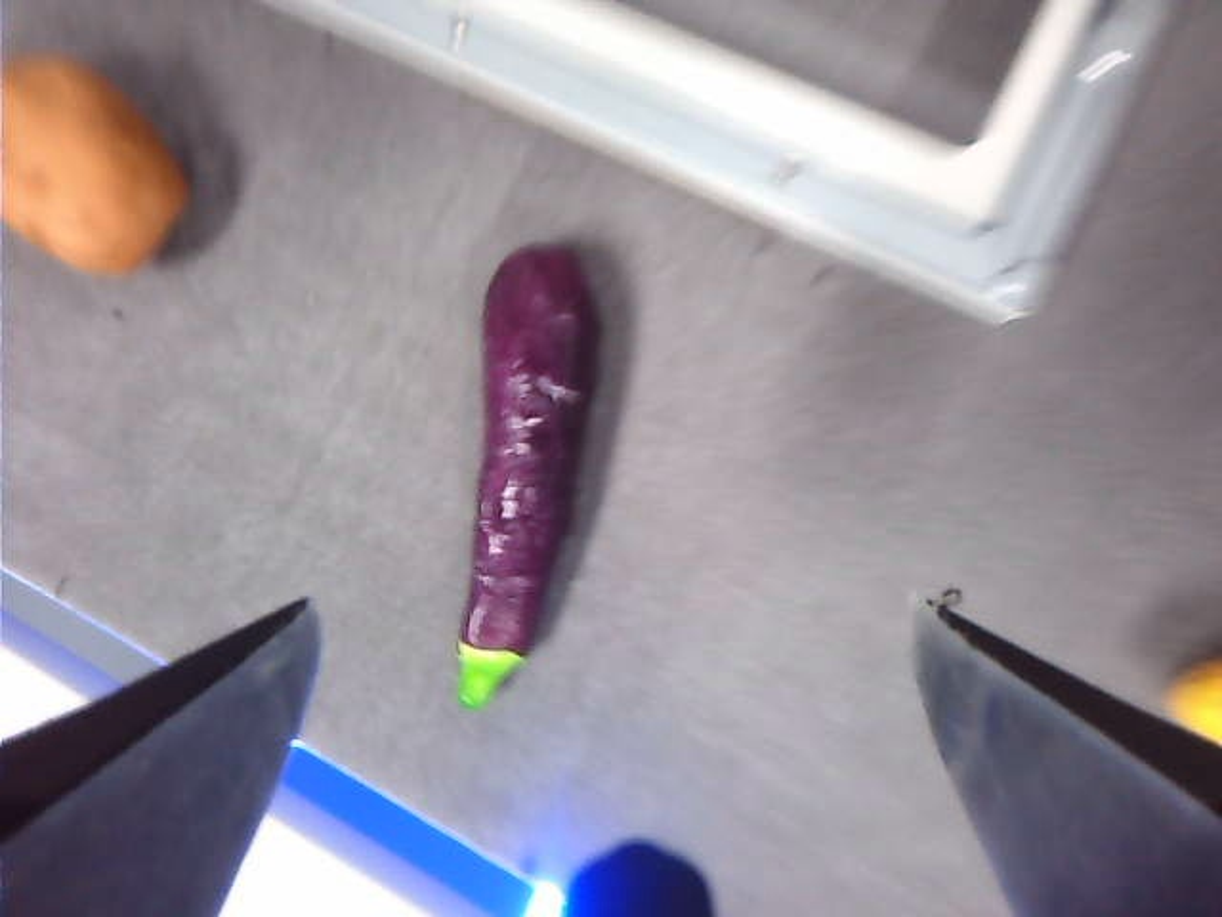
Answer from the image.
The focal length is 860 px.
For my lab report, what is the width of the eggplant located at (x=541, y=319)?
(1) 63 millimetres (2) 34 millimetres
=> 2
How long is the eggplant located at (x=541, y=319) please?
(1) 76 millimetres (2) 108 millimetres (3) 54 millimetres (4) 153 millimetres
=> 4
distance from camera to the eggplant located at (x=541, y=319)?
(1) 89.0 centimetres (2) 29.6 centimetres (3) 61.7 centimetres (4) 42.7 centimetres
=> 2
